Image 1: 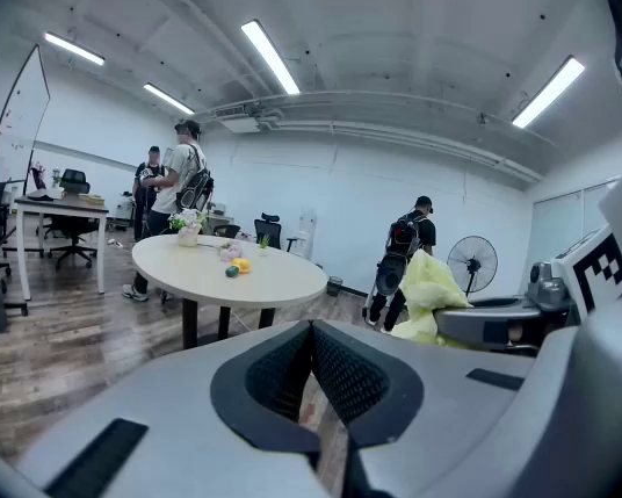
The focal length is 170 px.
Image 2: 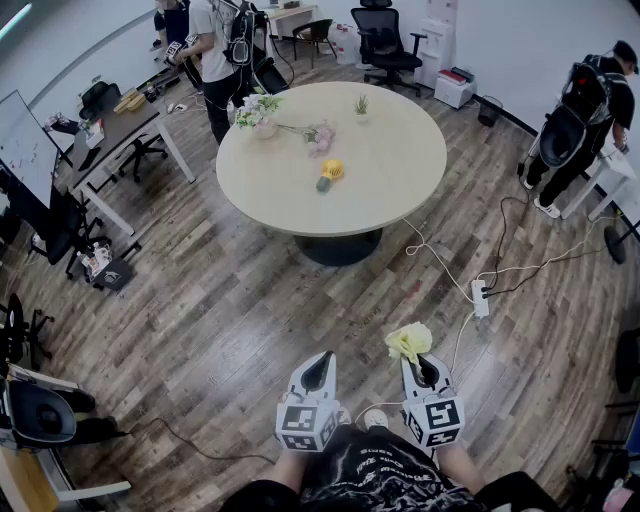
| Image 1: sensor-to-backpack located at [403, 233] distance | 1.93 m |
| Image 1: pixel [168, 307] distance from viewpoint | 1.43 m |
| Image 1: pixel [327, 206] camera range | 3.36 m |
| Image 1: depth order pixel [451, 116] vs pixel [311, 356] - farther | pixel [451, 116] |
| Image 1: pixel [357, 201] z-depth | 3.19 m |
